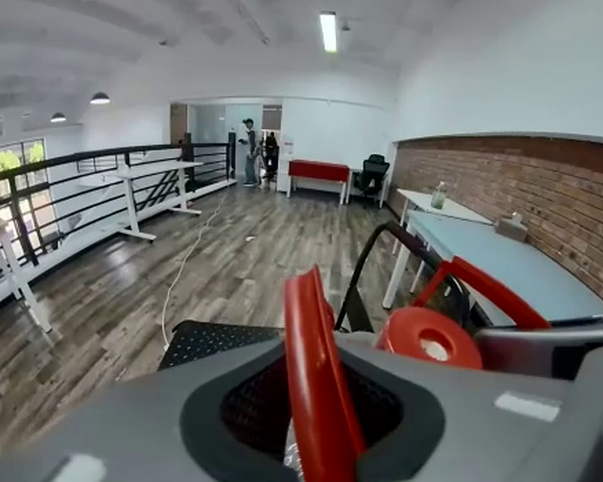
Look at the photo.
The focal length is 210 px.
> Find the distance between the red carry handle seen at (318,395) and the camera. Measure in m.
0.07
> Can you tell how much farther the camera is from the spot at pixel (292,176) than from the spot at pixel (270,251) in m?
2.17
> Work out how far the spot at pixel (236,298) is from the camera's viewpoint. Measure in m.
1.38
> What's the distance to the spot at pixel (314,98) from the camera position in m?
3.88
> Distance from camera to the spot at pixel (438,296): does it exceed 2.7 m? Write 1 for yes and 0 for no.
0
> Camera distance of the spot at pixel (320,51) in m?
3.43
> Range to the spot at pixel (477,123) in m?
1.26
